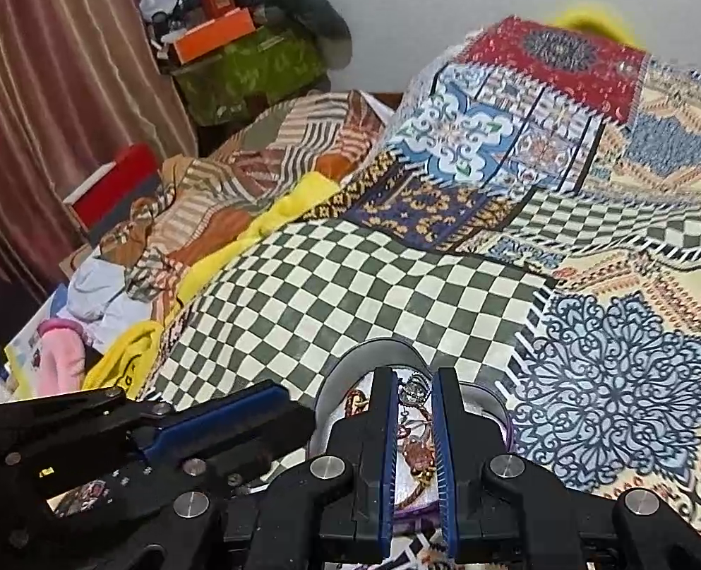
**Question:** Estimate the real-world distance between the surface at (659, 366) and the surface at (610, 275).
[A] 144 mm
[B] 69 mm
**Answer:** [B] 69 mm

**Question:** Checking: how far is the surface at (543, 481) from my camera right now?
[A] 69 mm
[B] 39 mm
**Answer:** [A] 69 mm

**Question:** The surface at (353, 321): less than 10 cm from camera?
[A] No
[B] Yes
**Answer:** [A] No

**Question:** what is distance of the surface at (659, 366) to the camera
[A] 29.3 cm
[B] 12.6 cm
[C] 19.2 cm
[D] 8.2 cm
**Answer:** [C] 19.2 cm

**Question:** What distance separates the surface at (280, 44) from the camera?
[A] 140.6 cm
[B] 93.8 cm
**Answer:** [A] 140.6 cm

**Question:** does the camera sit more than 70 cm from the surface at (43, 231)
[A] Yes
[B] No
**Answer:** [A] Yes

